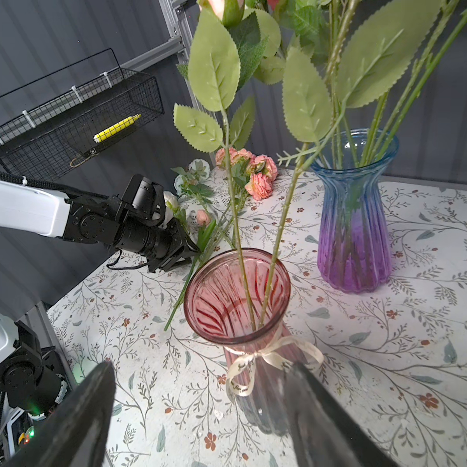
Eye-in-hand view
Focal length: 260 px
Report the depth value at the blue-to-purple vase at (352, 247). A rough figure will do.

366mm

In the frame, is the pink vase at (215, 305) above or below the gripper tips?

above

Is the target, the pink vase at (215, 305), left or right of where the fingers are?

right

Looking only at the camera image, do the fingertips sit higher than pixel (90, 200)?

no

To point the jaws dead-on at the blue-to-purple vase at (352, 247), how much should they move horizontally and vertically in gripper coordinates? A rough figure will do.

right 217mm, down 100mm

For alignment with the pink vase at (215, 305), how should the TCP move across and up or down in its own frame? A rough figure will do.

right 18mm, down 103mm

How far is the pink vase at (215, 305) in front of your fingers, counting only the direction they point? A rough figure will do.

148mm

